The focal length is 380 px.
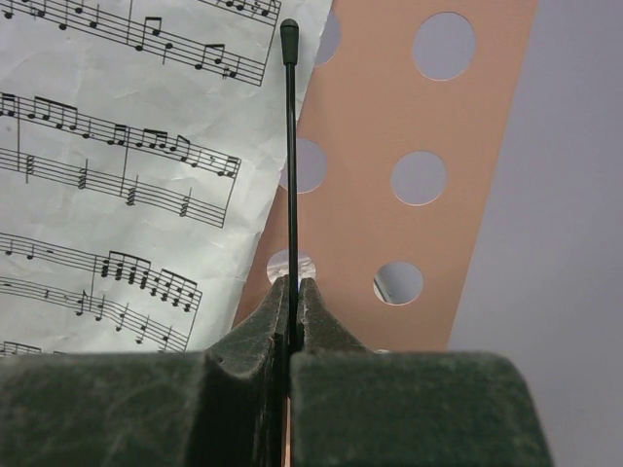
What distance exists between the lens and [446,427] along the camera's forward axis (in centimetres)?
2.9

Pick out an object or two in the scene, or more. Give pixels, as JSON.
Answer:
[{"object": "thin black wire page retainer", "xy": [291, 165]}]

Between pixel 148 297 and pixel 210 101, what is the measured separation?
9.2cm

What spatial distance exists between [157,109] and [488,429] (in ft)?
0.526

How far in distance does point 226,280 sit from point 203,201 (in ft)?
0.119

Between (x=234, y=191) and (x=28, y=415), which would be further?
(x=234, y=191)

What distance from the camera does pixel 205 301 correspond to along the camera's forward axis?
0.566 feet

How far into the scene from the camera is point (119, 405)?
3.1 centimetres

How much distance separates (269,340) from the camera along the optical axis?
8.6cm

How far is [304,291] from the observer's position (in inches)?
4.92

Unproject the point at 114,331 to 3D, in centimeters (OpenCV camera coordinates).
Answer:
(-9.2, 4.4, 17.4)

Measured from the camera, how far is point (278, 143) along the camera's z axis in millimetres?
155

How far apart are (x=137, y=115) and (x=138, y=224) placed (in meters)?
0.046

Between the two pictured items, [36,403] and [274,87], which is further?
[274,87]

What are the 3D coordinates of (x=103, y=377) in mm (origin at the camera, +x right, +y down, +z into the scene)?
(-18, 12, 33)

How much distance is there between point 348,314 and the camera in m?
0.176

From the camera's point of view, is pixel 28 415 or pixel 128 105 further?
pixel 128 105

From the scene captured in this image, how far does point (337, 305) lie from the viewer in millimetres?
175
